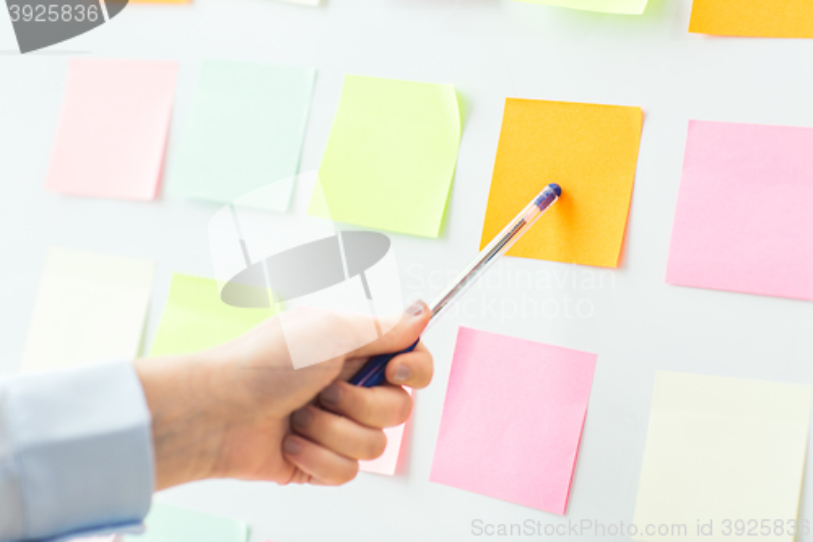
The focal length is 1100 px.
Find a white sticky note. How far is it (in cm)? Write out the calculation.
Position in the image: (88, 310)
Opposite edges: (21, 368), (148, 261)
Size in pixels = sqrt((148 - 21)^2 + (368 - 261)^2) = 166 px
Real size: about 8.9 cm
Distance from the camera = focal length * real size / size in pixels = 1100 * 8.9 / 166 = 59.0 cm
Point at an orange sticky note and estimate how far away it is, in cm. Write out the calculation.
Position in the image: (573, 166)
Opposite edges: (560, 261), (571, 103)
Size in pixels = sqrt((571 - 560)^2 + (261 - 103)^2) = 158 px
Real size: about 7.1 cm
Distance from the camera = focal length * real size / size in pixels = 1100 * 7.1 / 158 = 49.4 cm
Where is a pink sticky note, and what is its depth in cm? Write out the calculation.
Position in the image: (513, 419)
Opposite edges: (506, 500), (521, 339)
Size in pixels = sqrt((521 - 506)^2 + (500 - 339)^2) = 162 px
Real size: about 7.3 cm
Distance from the camera = focal length * real size / size in pixels = 1100 * 7.3 / 162 = 49.6 cm
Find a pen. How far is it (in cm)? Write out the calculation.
Position in the image: (467, 277)
Opposite edges: (360, 384), (558, 186)
Size in pixels = sqrt((558 - 360)^2 + (384 - 186)^2) = 280 px
Real size: about 12.3 cm
Distance from the camera = focal length * real size / size in pixels = 1100 * 12.3 / 280 = 48.3 cm
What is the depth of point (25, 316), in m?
0.608
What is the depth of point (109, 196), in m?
0.594
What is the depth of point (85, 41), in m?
0.609
